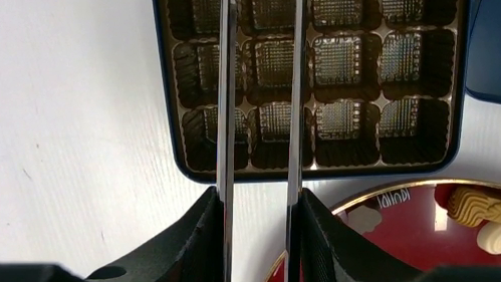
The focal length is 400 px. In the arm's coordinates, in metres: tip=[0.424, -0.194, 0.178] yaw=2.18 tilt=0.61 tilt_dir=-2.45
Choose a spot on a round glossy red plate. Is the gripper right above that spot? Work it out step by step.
Round glossy red plate: at (403, 217)
Where the gripper would land: (271, 119)
Offset right in the picture ≈ 0.108 m
Offset up in the picture ≈ -0.080 m
Picture right, in the arm's axes = (cos(yaw), sin(yaw)) = (cos(2.18), sin(2.18)) = (-0.572, 0.820)
Picture up, in the arm's axes = (-sin(yaw), cos(yaw)) = (-0.820, -0.572)
Move = offset right × picture right + offset up × picture up = 0.108 × (-0.572, 0.820) + (-0.080) × (-0.820, -0.572) = (0.004, 0.134) m
Goal = tip + move = (0.424, -0.194) + (0.004, 0.134) = (0.428, -0.060) m
Length of the move = √(0.004² + 0.134²) = 0.134 m
Lined up (within 0.02 m)? 0.134 ≥ 0.02, so no
